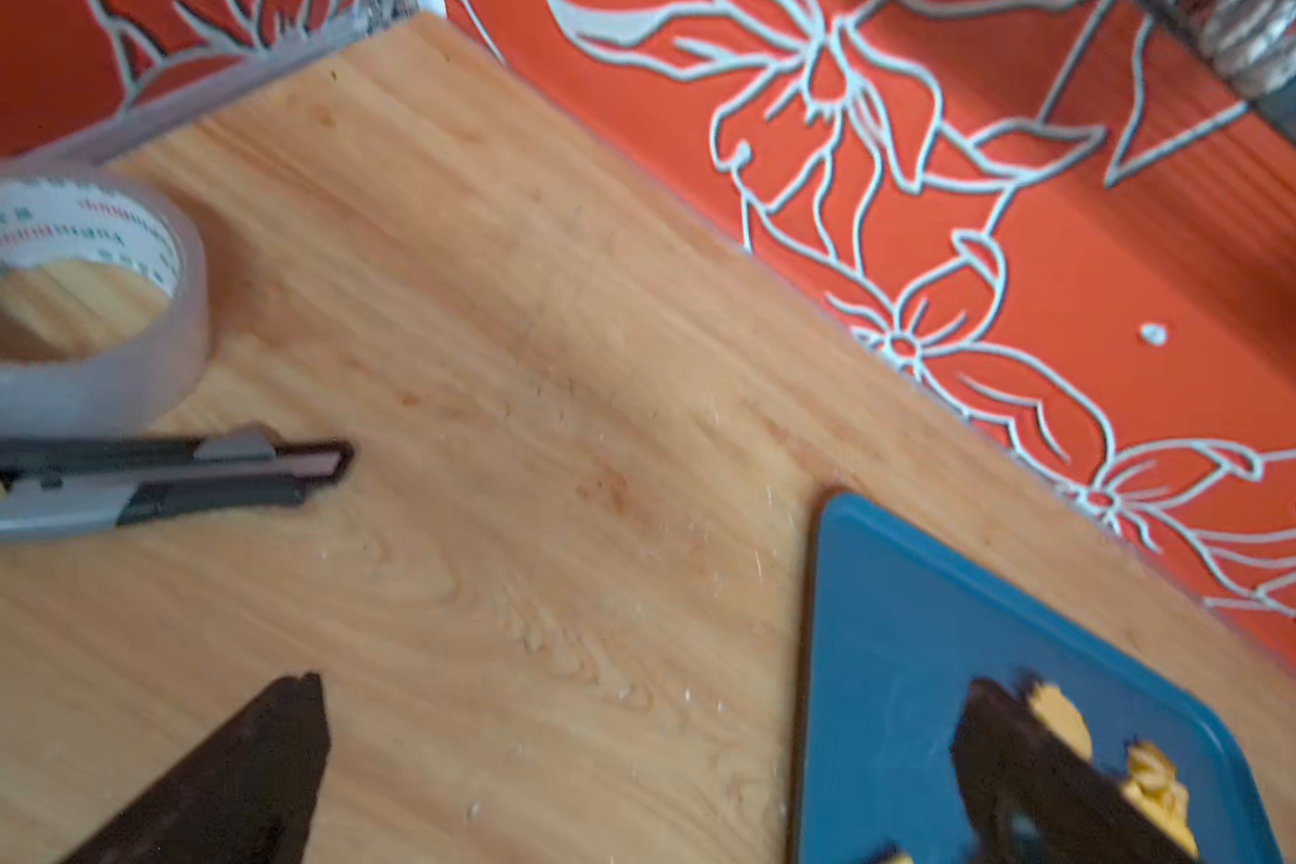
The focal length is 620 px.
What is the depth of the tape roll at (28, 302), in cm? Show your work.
True size ~ 9.7 cm
Edges: (28, 163), (28, 434)
Apparent size = 434 - 163 = 271 px
Distance from the camera = focal length * true size / apparent size = 620 * 9.7 / 271 = 22.2 cm
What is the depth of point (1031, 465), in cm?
57.1
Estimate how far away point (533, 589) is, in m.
0.285
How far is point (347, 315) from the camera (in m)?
0.314
